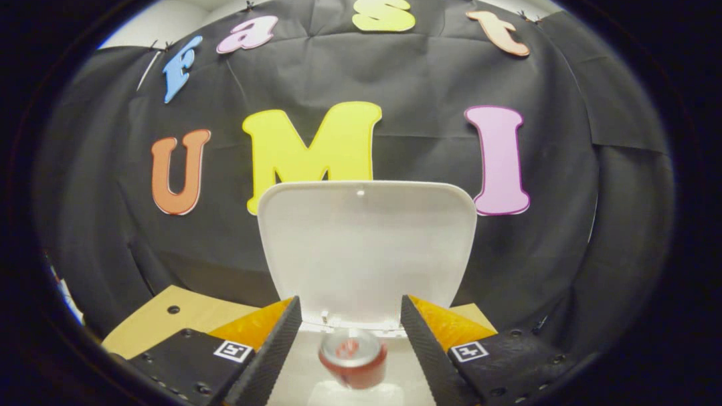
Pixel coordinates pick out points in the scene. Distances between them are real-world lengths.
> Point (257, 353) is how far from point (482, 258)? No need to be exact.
About 56 cm.
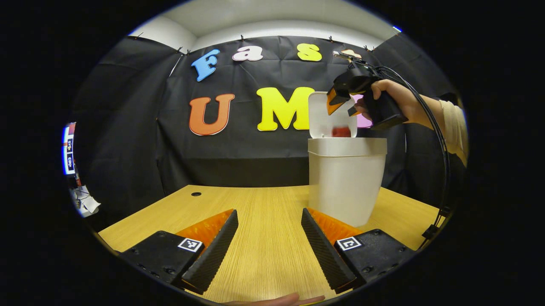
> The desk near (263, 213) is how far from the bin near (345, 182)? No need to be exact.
About 30 cm.
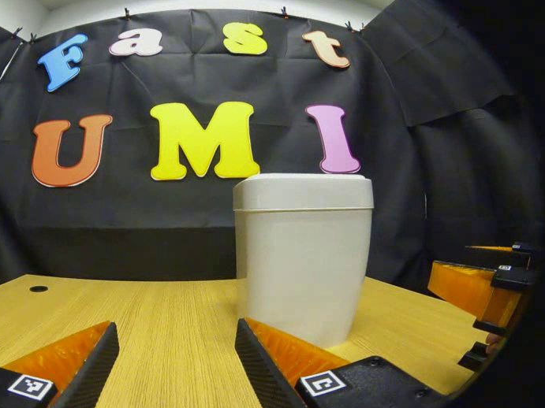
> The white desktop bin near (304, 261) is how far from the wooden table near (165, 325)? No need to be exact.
About 28 cm.
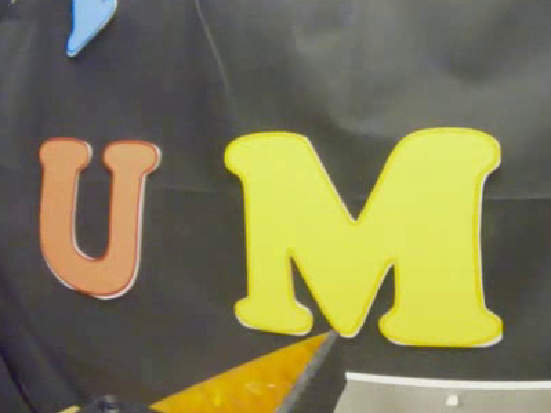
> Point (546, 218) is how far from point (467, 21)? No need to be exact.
About 28 cm.
